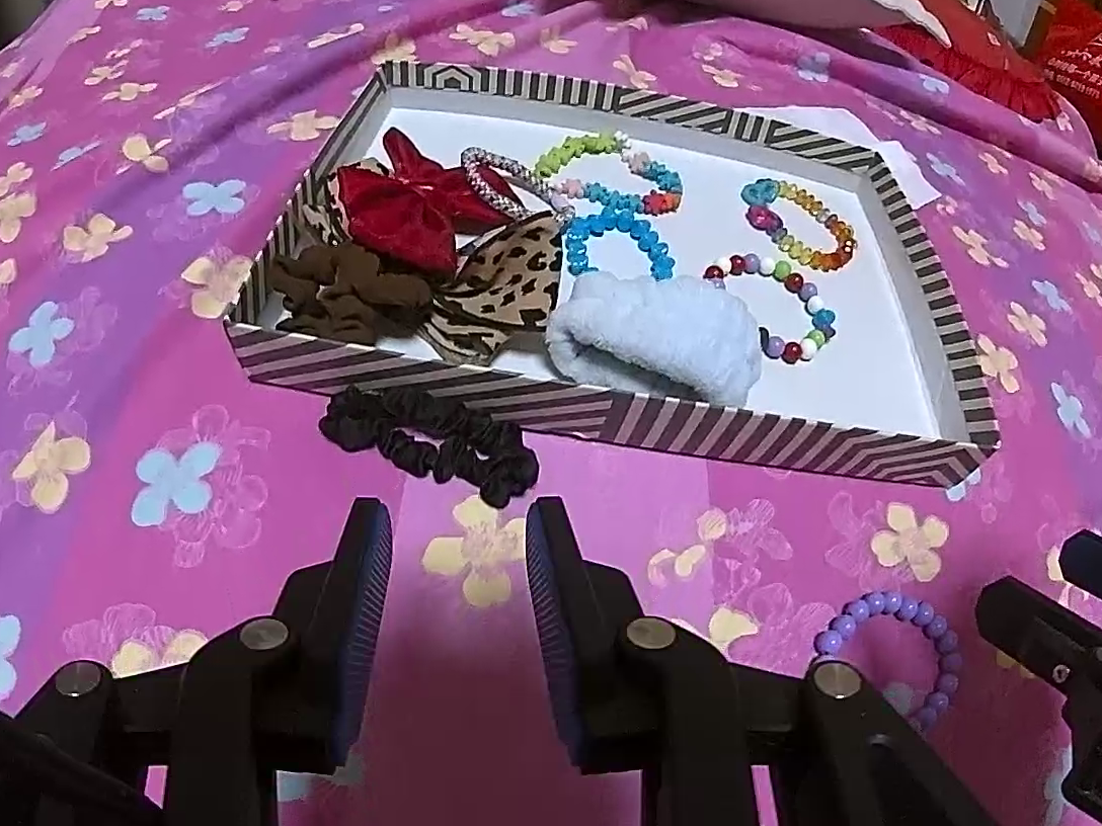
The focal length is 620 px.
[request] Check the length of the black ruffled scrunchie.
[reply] 81 millimetres.
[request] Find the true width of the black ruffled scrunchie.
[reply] Around 30 millimetres, I'd say.
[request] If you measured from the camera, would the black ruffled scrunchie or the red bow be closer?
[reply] The black ruffled scrunchie, I think.
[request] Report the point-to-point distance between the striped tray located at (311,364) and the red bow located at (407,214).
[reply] It comes to 79 millimetres.
